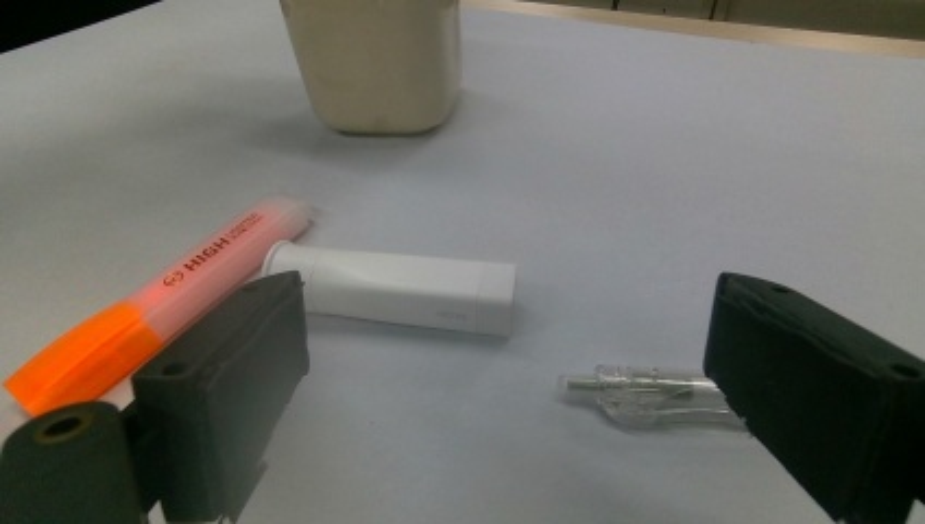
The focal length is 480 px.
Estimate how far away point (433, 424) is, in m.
0.14
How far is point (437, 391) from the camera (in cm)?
15.3
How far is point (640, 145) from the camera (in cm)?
25.0
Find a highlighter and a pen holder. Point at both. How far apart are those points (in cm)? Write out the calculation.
Highlighter: pixel (110, 343), depth ~ 15.8 cm
Pen holder: pixel (374, 46), depth ~ 21.4 cm
Gap in the image plane ~ 14.8 cm
Depth gap = 21.4 - 15.8 = 5.6 cm
Straight-line distance = sqrt(gap in the image plane**2 + depth gap**2) = sqrt(14.8**2 + 5.6**2) = 15.8 cm
